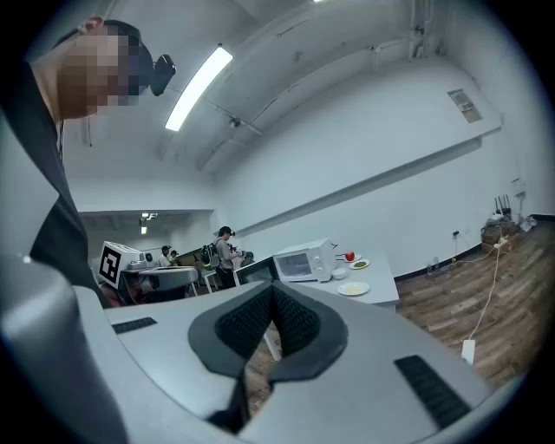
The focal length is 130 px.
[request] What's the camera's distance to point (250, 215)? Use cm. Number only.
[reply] 262.0
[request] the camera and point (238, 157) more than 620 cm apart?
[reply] Nope.
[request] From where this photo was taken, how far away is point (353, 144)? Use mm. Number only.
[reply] 1476
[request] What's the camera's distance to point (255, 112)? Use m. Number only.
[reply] 1.897
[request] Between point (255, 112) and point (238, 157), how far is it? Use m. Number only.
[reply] 1.059
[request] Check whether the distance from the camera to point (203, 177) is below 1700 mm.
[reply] Nope.
